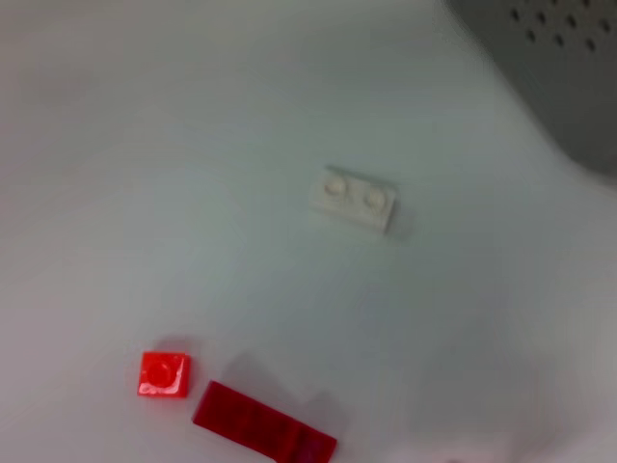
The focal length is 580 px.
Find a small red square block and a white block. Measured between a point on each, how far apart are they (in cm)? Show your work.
Small red square block: at (165, 373), depth ≈ 21.9 cm
White block: at (355, 200), depth ≈ 23.9 cm
Difference across the image ≈ 9.8 cm
Depth difference = 23.9 - 21.9 = 2.0 cm
Distance = √(difference across the image² + depth difference²) = √(9.8² + 2.0²) = 10.0 cm
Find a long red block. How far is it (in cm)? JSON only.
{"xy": [263, 435], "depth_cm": 21.3}
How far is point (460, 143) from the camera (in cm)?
25.1
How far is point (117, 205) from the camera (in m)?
0.245
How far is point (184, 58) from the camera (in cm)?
26.5
